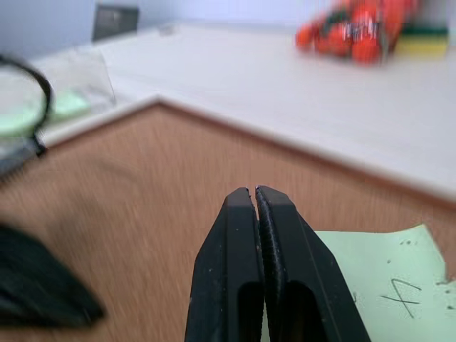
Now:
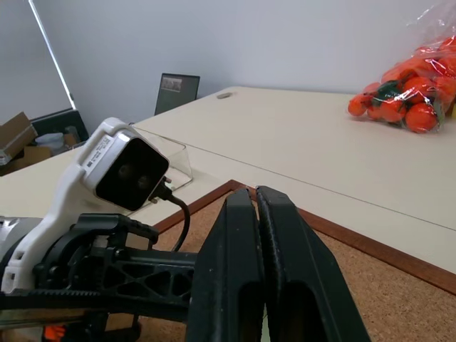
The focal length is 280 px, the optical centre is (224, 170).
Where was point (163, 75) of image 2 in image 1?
[99, 8]
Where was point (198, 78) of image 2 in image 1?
[138, 8]
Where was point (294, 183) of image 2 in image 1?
[229, 104]
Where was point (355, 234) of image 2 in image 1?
[287, 144]
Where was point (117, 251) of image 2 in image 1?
moved
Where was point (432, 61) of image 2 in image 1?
out of view
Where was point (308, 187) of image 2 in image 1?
[243, 108]
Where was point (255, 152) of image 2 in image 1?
[191, 77]
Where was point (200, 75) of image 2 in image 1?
[142, 10]
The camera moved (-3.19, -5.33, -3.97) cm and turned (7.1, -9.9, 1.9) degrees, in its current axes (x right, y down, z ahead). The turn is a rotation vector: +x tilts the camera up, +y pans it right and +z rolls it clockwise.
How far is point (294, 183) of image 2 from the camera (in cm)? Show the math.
Same point in image 1: (229, 104)
Lens distortion: small
Without the rotation = (229, 104) rotated by (-7.1, 9.9, -1.9) degrees = (276, 138)
Disparity in y = 138 - 183 = -45 px
Pixels from centre = 138 - 170 = -32 px
Depth = (focal length * move down - pixels from centre * move ahead) / disparity = (280 * (-5.33) - (-32) * (-3.97)) / (-45) = (-1492.4 - 127.04) / (-45) = -1619.44 / (-45) = 36.0 cm
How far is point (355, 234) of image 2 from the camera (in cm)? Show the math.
Same point in image 1: (287, 144)
Lens distortion: small
Without the rotation = (287, 144) rotated by (-7.1, 9.9, -1.9) degrees = (340, 175)
Disparity in y = 175 - 234 = -59 px
Pixels from centre = 175 - 170 = 5 px
Depth = (focal length * move down - pixels from centre * move ahead) / disparity = (280 * (-5.33) - 5 * (-3.97)) / (-59) = (-1492.4 - (-19.85)) / (-59) = -1472.55 / (-59) = 25.0 cm
